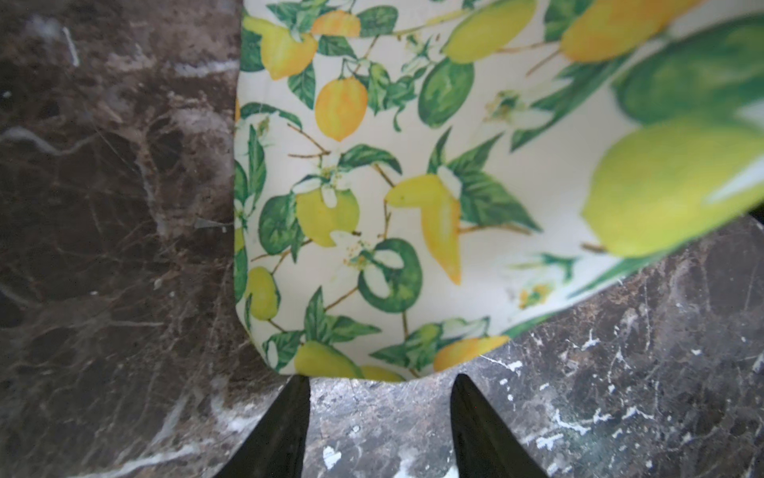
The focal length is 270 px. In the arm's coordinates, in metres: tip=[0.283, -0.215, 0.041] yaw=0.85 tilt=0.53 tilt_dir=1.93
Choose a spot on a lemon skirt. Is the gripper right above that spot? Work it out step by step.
Lemon skirt: pixel (393, 186)
Where the gripper would land: (357, 353)
Offset right in the picture ≈ 0.001 m
Offset up in the picture ≈ 0.064 m
Picture right, in the arm's axes = (cos(yaw), sin(yaw)) = (cos(0.85), sin(0.85)) = (0.660, 0.751)
Picture up, in the arm's axes = (-sin(yaw), cos(yaw)) = (-0.751, 0.660)
Move = offset right × picture right + offset up × picture up = 0.001 × (0.660, 0.751) + 0.064 × (-0.751, 0.660) = (-0.047, 0.043) m
New position = tip + move = (0.283, -0.215) + (-0.047, 0.043) = (0.236, -0.172) m
Length of the move = √((-0.047)² + 0.043²) = 0.064 m
Lined up (within 0.02 m)? 0.064 ≥ 0.02, so no
